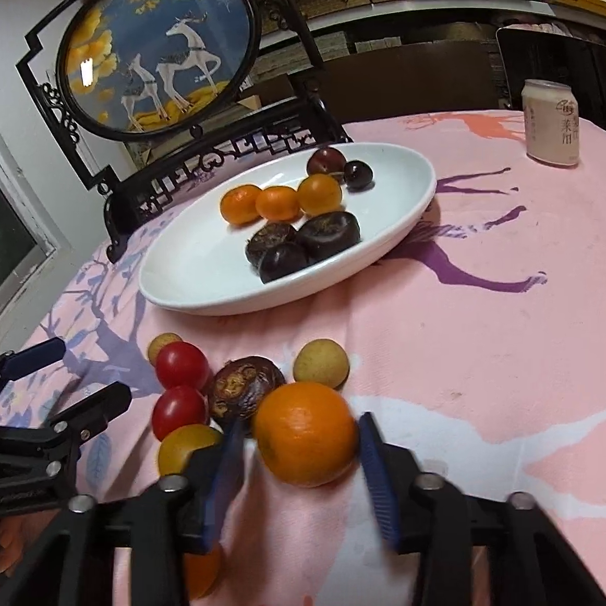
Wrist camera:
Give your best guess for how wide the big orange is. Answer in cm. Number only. 3.7
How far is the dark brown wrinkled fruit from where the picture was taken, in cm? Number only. 14.2
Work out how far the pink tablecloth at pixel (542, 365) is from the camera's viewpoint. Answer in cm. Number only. 11.6
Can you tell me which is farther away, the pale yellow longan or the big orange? pale yellow longan
